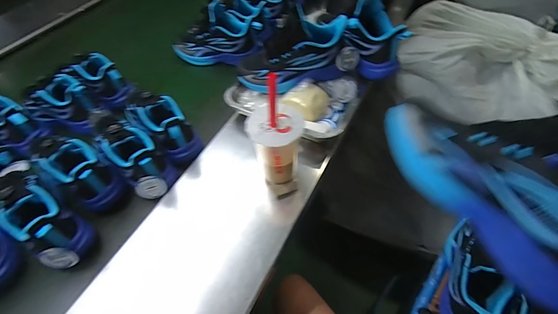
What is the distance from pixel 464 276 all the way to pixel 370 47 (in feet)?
1.500

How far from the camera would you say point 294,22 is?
544mm

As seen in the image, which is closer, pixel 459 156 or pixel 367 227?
pixel 459 156

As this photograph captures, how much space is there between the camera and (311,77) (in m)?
0.626

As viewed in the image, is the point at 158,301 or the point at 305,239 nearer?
the point at 158,301

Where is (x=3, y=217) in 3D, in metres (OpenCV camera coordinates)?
(-0.405, 0.089, 0.434)

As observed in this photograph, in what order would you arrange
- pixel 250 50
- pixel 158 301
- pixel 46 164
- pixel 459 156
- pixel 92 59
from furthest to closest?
pixel 250 50 → pixel 92 59 → pixel 158 301 → pixel 46 164 → pixel 459 156

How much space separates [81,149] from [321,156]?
448mm

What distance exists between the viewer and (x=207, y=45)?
0.802 m

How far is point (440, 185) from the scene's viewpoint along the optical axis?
29.0cm

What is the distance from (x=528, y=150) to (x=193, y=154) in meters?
0.523

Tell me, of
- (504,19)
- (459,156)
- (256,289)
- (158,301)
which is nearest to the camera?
(459,156)

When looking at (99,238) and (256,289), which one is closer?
(256,289)

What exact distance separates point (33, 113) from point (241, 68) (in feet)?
1.687

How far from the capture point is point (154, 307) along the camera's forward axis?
562 millimetres

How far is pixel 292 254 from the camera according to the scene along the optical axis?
3.681ft

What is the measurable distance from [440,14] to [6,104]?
3.867 ft

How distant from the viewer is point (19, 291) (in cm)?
47.7

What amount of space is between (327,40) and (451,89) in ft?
1.368

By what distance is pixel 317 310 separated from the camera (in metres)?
0.555

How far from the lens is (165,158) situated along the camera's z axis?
22.48 inches

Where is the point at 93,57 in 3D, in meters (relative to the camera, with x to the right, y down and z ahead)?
(-0.431, -0.230, 0.686)

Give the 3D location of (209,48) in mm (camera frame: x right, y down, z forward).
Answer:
(-190, -295, 804)
